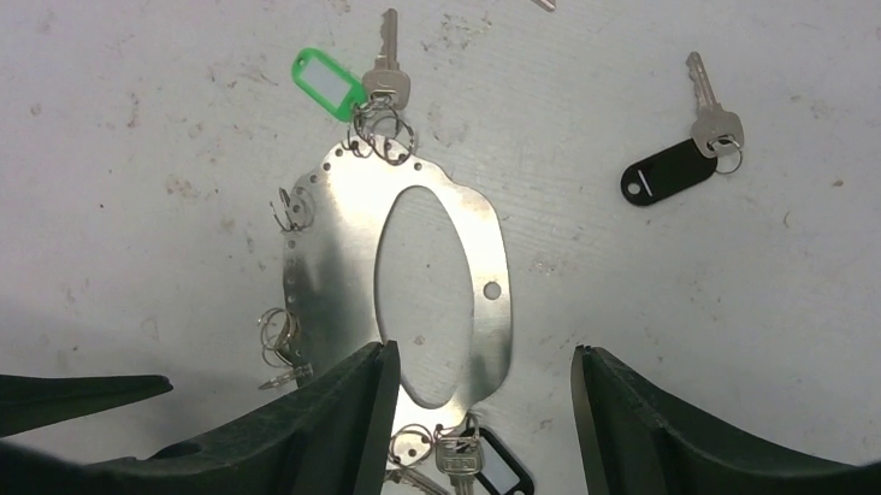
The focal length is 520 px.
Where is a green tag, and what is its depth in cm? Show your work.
Location: (329, 83)
Endpoints: (313, 99), (340, 67)
Apparent size = sqrt((340 - 313)**2 + (99 - 67)**2) = 42 px
Real size ~ 2.2 cm
Depth = focal length * real size / apparent size = 520 * 2.2 / 42 = 27.2 cm
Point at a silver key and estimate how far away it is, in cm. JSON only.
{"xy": [719, 135], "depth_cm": 25.3}
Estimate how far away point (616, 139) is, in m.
0.260
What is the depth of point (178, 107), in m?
0.286
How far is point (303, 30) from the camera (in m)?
0.277
